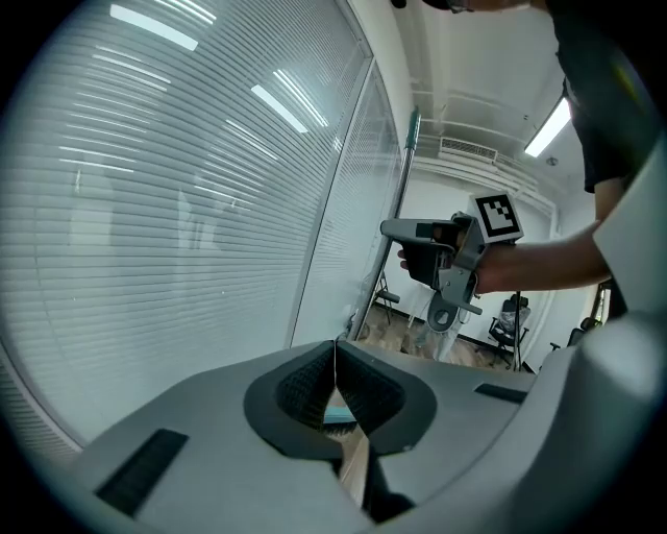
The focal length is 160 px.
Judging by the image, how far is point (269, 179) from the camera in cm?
41.7

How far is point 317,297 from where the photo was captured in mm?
892

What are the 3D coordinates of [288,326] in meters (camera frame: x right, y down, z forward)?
(-0.227, 0.302, 0.733)

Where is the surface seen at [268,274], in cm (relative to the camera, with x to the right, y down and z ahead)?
(-23.5, 3.1, 53.8)

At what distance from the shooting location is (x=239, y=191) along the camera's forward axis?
0.352 metres

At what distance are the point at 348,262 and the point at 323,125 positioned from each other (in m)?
0.841

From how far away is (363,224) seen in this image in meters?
1.163

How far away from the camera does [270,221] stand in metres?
0.474

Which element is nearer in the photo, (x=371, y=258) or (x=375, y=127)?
(x=375, y=127)

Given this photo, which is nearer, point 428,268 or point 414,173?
point 428,268

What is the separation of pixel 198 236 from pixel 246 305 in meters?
0.277

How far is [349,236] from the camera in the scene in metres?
1.018

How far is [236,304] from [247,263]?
0.454ft

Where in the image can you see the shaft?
(401,197)

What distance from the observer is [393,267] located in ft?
8.085

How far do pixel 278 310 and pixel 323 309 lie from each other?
42.3cm

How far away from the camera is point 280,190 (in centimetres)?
46.6

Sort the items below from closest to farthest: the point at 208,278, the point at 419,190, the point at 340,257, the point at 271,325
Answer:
the point at 208,278 → the point at 271,325 → the point at 340,257 → the point at 419,190
